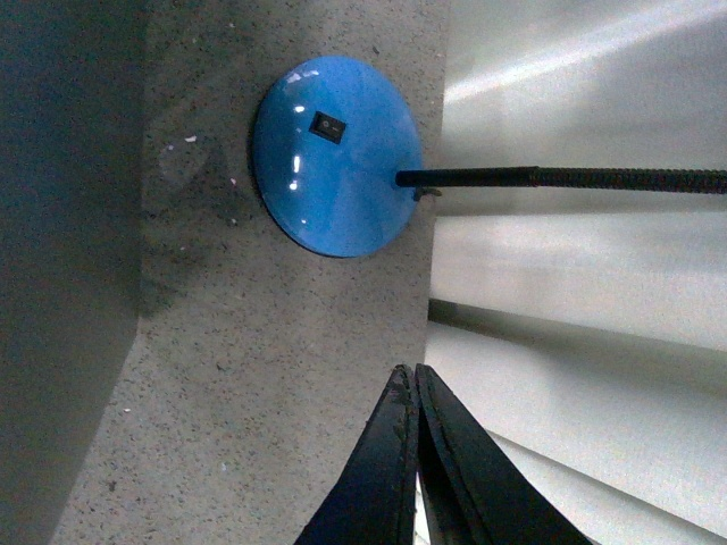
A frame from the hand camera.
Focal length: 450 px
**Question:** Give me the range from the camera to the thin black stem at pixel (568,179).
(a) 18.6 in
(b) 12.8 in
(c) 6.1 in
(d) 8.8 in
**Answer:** d

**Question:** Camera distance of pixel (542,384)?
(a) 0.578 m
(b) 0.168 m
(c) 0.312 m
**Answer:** c

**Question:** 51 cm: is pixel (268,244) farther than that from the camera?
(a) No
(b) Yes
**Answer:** a

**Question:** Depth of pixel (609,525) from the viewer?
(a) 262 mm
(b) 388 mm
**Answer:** a

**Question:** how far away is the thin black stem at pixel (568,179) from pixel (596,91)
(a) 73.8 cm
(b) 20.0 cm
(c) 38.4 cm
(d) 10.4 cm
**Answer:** d

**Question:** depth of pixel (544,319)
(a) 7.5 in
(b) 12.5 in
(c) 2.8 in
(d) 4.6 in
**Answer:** b

